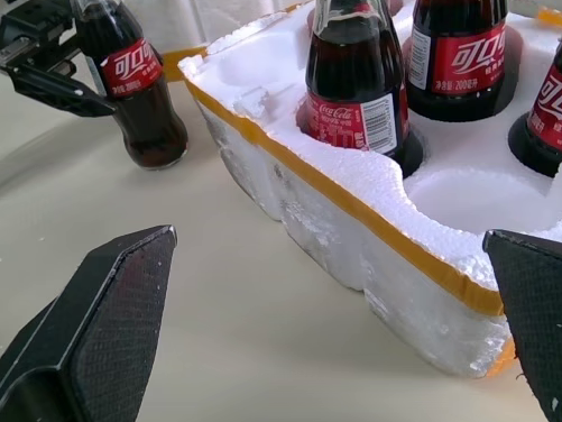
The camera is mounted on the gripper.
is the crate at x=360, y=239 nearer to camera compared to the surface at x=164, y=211 Yes
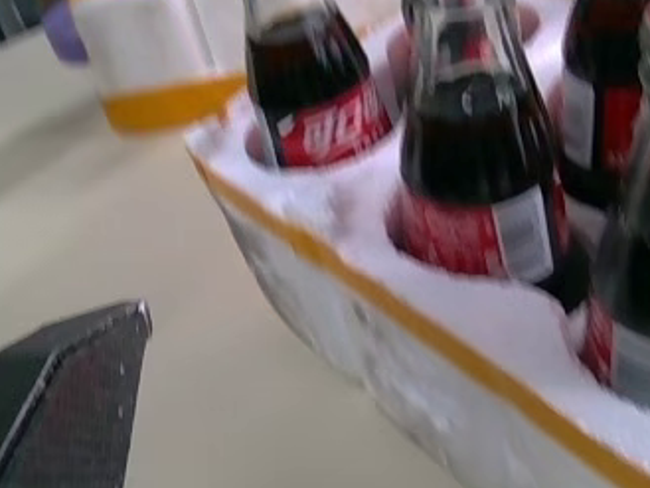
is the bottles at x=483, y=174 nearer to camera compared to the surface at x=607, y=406 No
